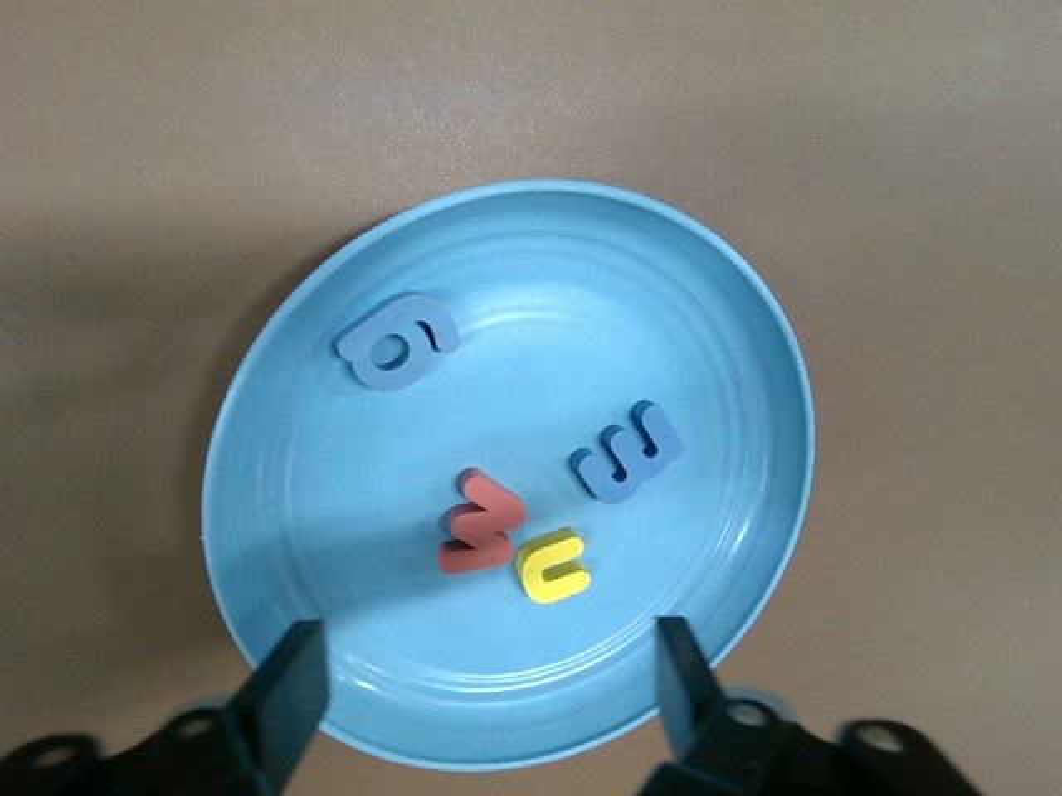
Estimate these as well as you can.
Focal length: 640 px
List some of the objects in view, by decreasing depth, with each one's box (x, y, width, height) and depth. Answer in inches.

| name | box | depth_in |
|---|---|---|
| yellow foam letter | [516, 527, 75, 77] | 9.1 |
| blue foam letter | [569, 400, 113, 104] | 8.8 |
| red foam letter | [438, 468, 90, 106] | 8.4 |
| blue plate | [202, 181, 611, 590] | 7.9 |
| blue foam letter | [335, 292, 125, 99] | 7.6 |

